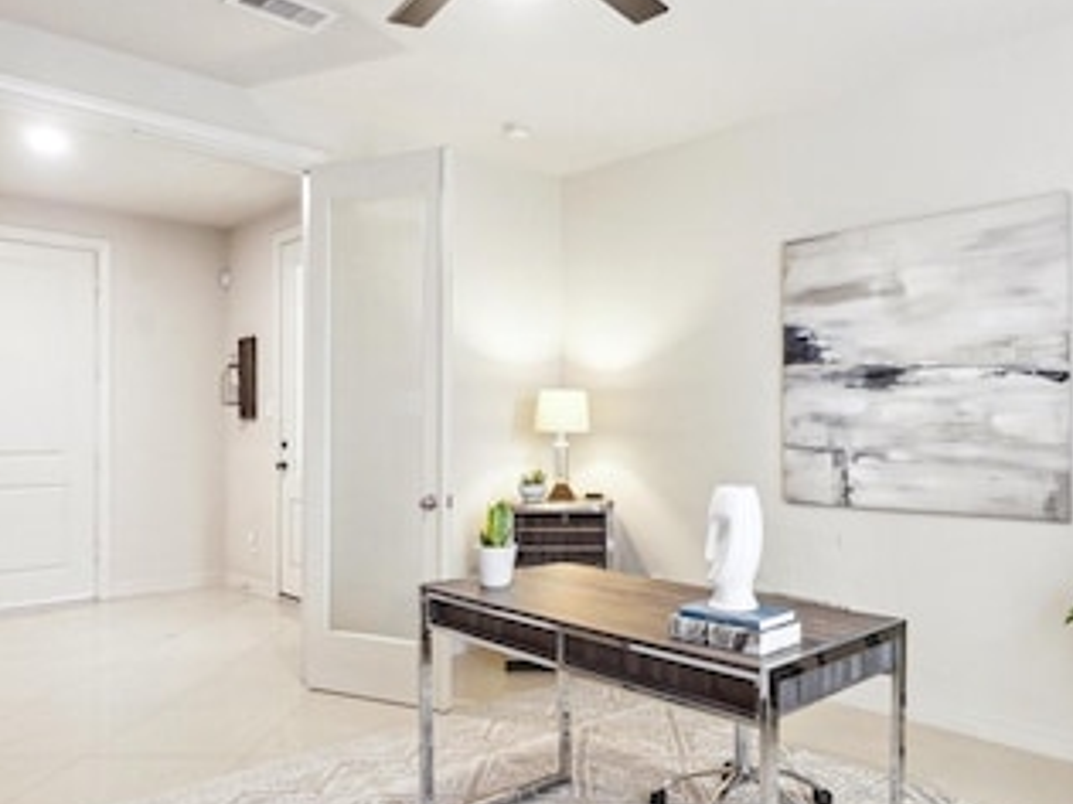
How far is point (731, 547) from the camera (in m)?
2.035
